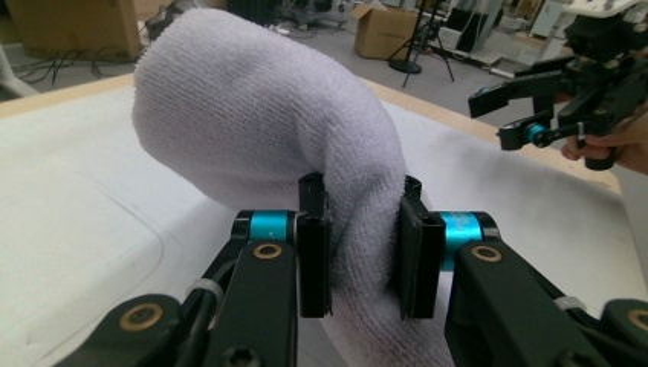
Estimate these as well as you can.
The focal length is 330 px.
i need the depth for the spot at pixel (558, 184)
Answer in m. 0.35 m
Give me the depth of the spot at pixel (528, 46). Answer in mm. 3388 mm
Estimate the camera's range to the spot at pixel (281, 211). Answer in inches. 3 in
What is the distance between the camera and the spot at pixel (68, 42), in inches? 72 in
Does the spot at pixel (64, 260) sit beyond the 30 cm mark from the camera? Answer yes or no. no
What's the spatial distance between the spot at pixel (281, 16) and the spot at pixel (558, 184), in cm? 329 cm
